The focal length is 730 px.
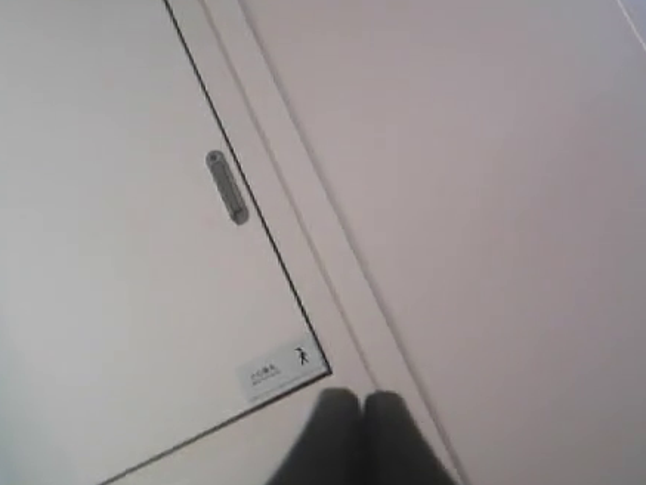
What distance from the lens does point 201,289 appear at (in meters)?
1.040

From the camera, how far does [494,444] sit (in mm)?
969

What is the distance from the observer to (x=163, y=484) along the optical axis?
1030 mm

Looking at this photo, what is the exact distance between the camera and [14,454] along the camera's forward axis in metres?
1.071

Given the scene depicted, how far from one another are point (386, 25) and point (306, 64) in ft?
0.415

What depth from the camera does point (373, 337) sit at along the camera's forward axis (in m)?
1.004

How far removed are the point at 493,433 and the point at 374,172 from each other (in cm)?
39.4

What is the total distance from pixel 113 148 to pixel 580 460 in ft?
2.568

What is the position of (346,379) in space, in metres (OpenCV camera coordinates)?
(0.033, 0.189, 1.004)

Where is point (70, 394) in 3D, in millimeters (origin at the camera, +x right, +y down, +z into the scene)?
(-359, 216, 1063)

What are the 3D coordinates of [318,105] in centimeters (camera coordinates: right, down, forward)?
(-0.6, -19.7, 105.3)

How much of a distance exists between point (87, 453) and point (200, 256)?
1.045 feet

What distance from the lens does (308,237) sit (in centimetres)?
102.9

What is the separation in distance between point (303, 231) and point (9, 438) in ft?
1.696

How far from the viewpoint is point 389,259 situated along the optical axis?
101.5 centimetres

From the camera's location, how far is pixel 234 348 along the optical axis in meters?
1.025

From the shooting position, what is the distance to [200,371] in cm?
103.1

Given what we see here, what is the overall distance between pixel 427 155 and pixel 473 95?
104 millimetres
